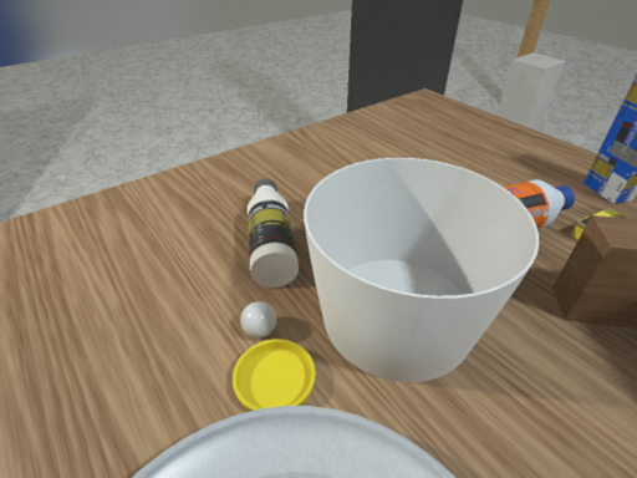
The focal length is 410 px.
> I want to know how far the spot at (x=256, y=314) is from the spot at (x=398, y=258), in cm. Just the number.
18
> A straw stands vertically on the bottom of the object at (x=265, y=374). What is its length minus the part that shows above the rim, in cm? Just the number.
1
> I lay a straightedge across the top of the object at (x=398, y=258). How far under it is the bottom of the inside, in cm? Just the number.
12
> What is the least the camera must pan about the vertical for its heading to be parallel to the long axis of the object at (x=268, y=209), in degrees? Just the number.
9
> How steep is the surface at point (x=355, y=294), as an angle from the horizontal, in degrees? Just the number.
84
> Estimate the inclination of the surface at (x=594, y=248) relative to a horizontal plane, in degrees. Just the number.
90
